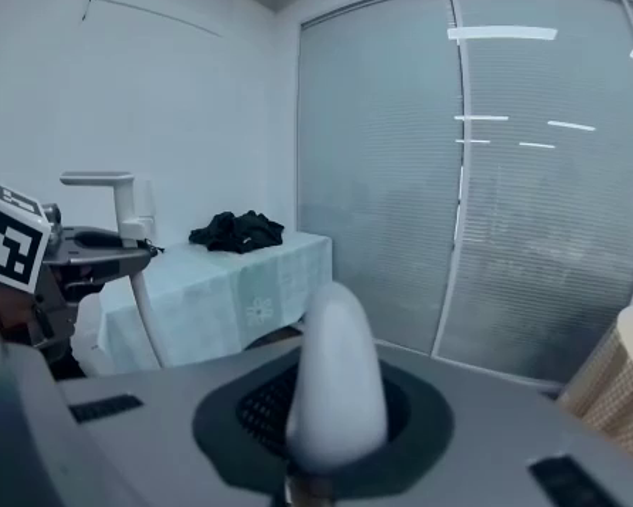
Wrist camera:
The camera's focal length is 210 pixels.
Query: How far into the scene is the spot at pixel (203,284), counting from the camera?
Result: Approx. 0.76 m
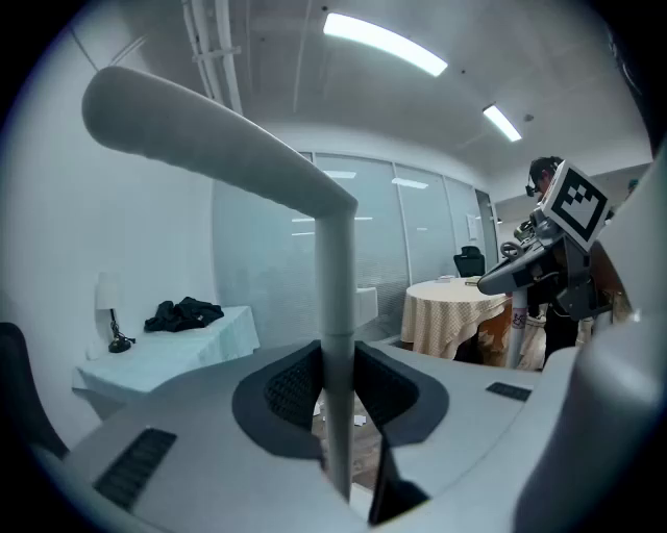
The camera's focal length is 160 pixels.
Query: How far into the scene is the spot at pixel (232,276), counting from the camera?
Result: Approx. 1.38 m
